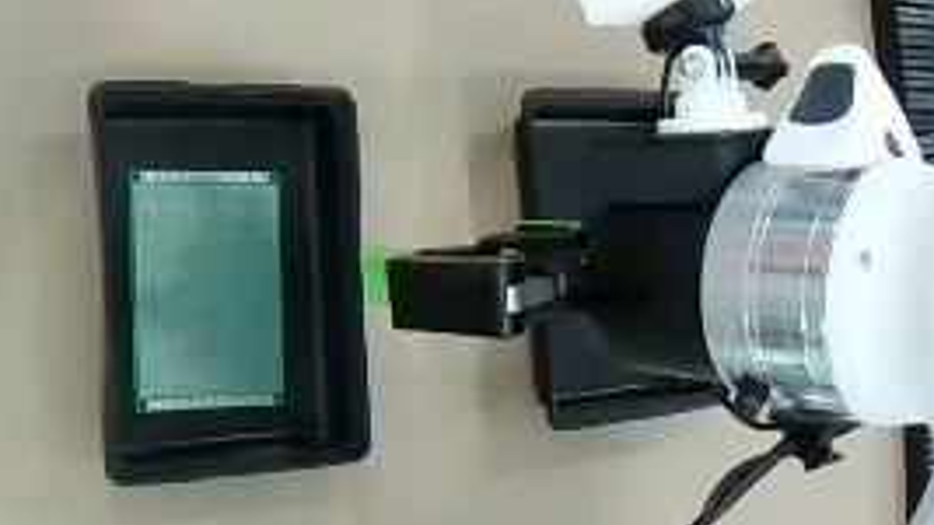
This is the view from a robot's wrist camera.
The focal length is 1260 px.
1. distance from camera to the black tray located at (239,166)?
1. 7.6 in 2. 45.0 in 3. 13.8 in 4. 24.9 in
4
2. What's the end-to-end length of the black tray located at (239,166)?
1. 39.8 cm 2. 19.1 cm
2
